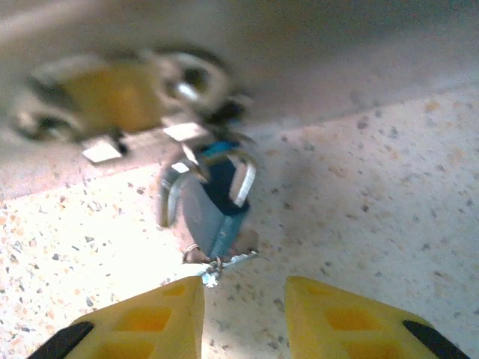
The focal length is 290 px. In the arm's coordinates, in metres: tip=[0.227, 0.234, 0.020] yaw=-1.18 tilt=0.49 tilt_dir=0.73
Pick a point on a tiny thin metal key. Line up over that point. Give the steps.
Tiny thin metal key: pixel (239, 258)
Spot straight below the gripper: (250, 279)
Gap right in the picture ≈ -0.003 m
Gap up in the picture ≈ 0.008 m
Picture right, in the arm's axes = (cos(yaw), sin(yaw)) = (cos(-1.18), sin(-1.18)) = (0.381, -0.925)
Picture up, in the arm's axes = (-sin(yaw), cos(yaw)) = (0.925, 0.381)
Move = gap right × picture right + gap up × picture up = -0.003 × (0.381, -0.925) + 0.008 × (0.925, 0.381) = (0.006, 0.006) m
Target = tip + move = (0.227, 0.234) + (0.006, 0.006) = (0.233, 0.240) m
Distance to move = √(0.006² + 0.006²) = 0.008 m
Already lined up (within 0.02 m)? 0.008 < 0.02, so yes
